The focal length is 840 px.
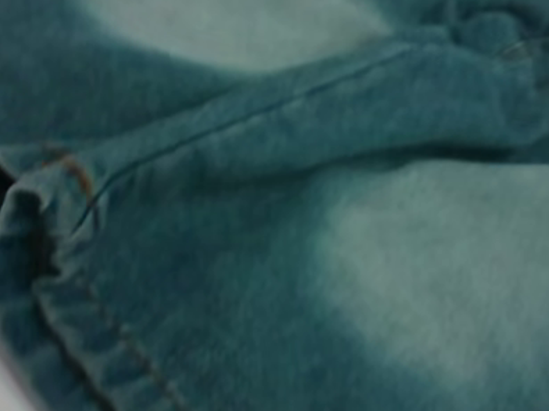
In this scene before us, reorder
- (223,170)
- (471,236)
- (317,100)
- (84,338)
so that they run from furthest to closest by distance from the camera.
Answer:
(471,236) → (317,100) → (223,170) → (84,338)

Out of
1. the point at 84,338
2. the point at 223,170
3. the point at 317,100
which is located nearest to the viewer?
the point at 84,338

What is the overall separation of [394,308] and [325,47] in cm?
13.3

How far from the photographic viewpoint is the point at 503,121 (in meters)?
0.351

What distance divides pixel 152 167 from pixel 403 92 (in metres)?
0.124

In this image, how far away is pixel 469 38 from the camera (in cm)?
39.3

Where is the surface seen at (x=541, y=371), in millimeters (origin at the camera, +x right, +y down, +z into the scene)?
(90, 56, 289)

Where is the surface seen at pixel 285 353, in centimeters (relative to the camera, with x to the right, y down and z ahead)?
(0.3, 4.1, 23.5)

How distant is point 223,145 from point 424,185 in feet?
0.338

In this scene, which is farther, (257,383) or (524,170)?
(524,170)

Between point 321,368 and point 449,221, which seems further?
point 449,221

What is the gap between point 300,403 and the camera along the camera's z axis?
0.227m

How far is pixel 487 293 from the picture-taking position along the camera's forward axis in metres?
0.301

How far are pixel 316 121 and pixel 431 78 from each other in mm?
73

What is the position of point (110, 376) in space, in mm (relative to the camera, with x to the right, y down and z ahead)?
(-40, 42, 202)

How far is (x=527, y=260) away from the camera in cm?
32.7

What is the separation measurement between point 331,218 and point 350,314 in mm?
34

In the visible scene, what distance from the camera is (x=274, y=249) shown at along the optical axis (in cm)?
25.2

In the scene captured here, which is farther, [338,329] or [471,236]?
[471,236]

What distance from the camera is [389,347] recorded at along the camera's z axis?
10.15 inches

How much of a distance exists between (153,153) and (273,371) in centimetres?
6.7

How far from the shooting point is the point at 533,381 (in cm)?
28.4

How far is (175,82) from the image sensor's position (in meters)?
0.278
